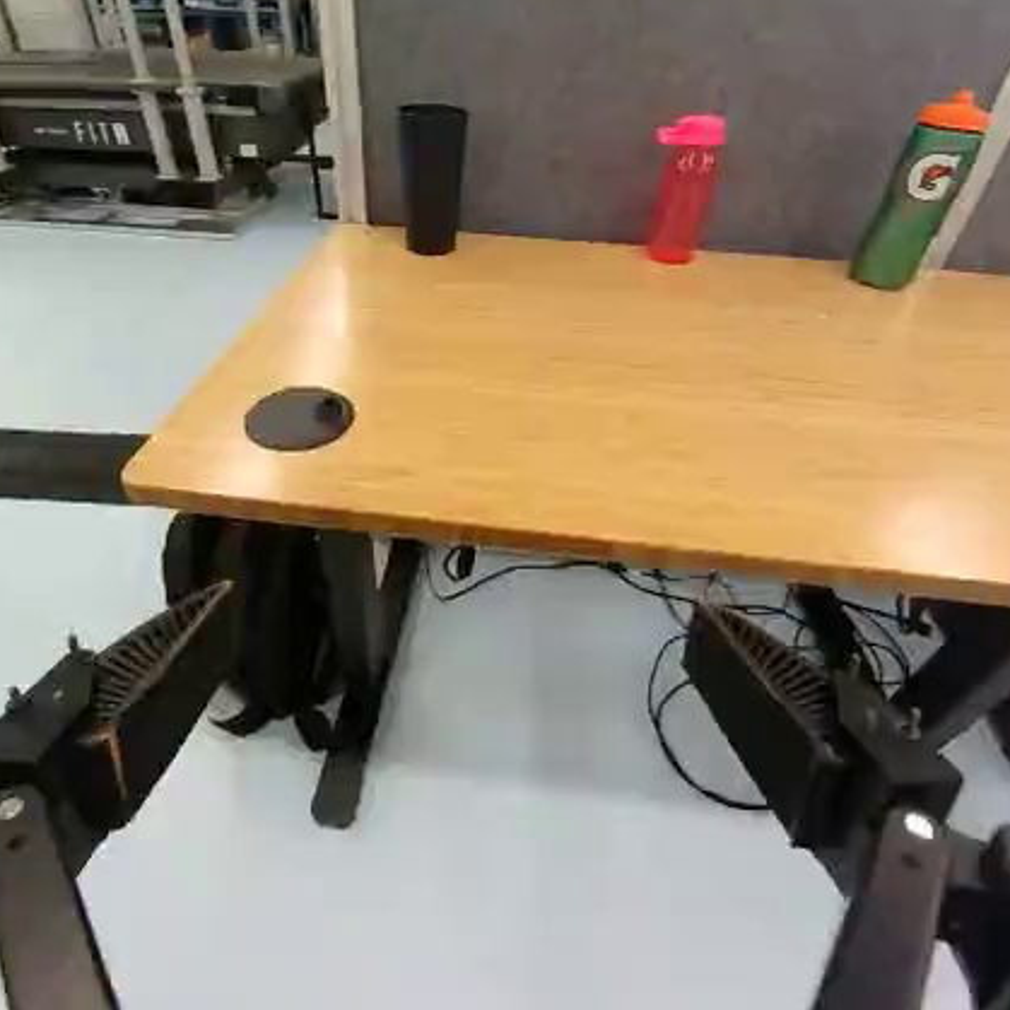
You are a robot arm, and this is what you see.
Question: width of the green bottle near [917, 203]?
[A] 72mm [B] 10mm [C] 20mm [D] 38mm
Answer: A

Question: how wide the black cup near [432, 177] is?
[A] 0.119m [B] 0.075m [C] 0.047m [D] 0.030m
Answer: B

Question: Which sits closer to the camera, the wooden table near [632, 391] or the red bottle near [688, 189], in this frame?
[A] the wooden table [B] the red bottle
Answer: A

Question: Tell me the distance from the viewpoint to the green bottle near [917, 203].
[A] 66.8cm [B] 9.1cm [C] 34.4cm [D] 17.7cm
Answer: A

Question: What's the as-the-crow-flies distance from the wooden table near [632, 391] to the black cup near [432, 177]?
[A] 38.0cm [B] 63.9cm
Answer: A

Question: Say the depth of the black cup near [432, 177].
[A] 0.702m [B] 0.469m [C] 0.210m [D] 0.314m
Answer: A

